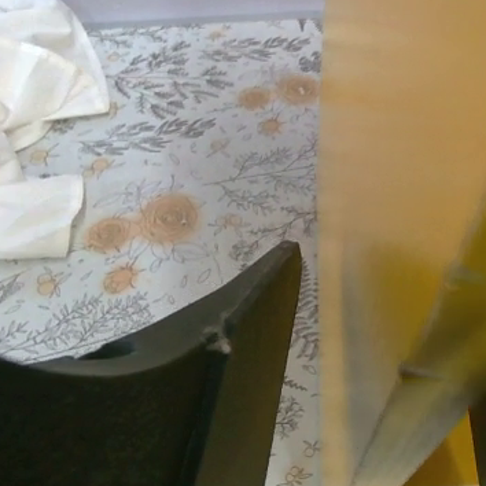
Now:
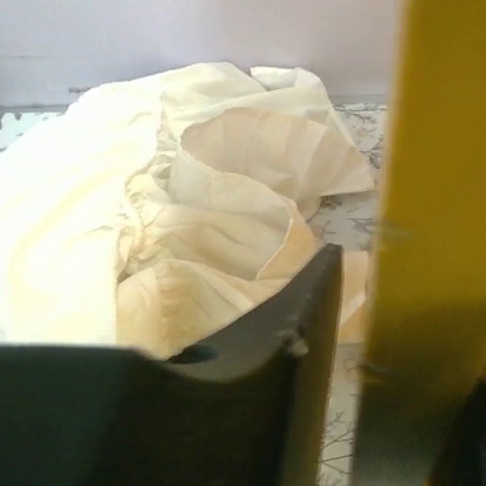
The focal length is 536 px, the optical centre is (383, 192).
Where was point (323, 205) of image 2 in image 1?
[52, 129]
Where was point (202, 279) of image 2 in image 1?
out of view
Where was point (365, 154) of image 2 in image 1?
[111, 78]
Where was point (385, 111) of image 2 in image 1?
[144, 36]
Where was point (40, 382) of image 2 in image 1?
on the gripper
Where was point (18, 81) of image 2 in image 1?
out of view
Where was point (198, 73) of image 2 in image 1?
out of view
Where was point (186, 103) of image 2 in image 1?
out of view
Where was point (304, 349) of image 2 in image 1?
on the gripper
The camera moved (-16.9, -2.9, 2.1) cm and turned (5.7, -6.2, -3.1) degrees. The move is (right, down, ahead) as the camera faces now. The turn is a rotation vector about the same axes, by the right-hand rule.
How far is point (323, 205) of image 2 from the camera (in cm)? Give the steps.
Match in image 1: (52, 129)
Lens distortion: too large to triangulate
Depth by eye ≈ 43.7 cm
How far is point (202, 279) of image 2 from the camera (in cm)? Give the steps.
Match in image 1: out of view, so can't triangulate
Depth by eye ≈ 31.7 cm
